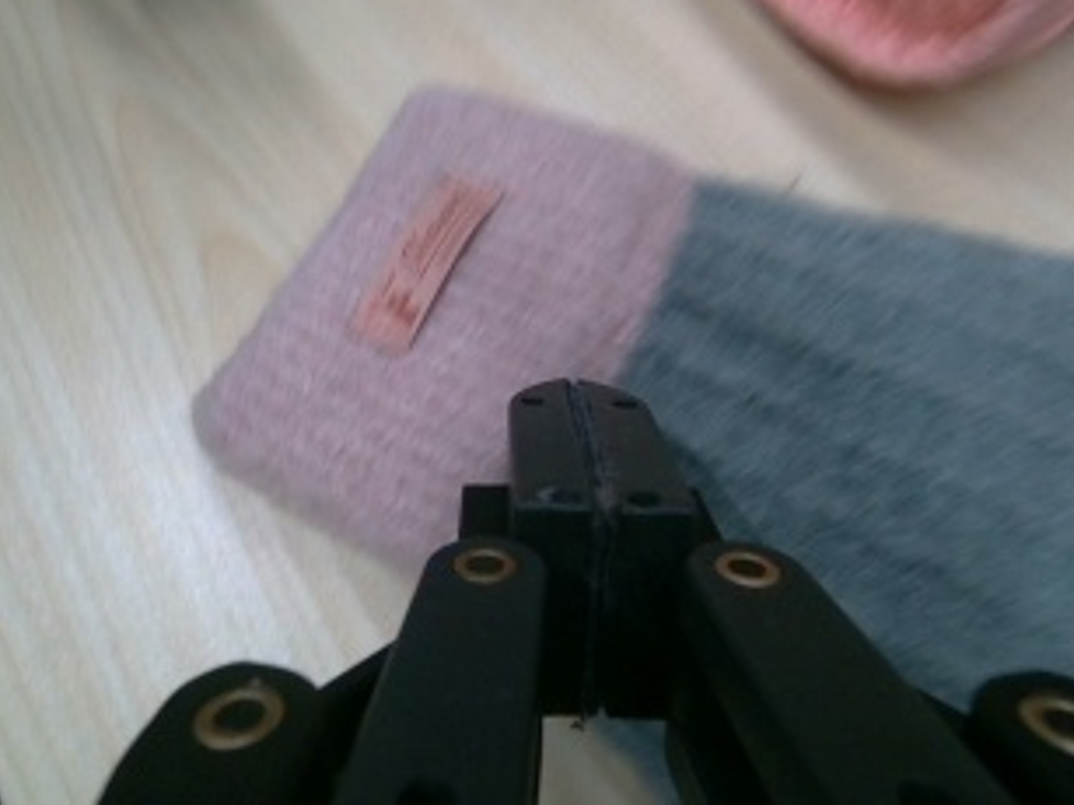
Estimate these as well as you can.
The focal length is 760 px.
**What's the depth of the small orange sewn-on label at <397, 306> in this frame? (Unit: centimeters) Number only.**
14

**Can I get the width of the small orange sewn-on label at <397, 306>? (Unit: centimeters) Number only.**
1

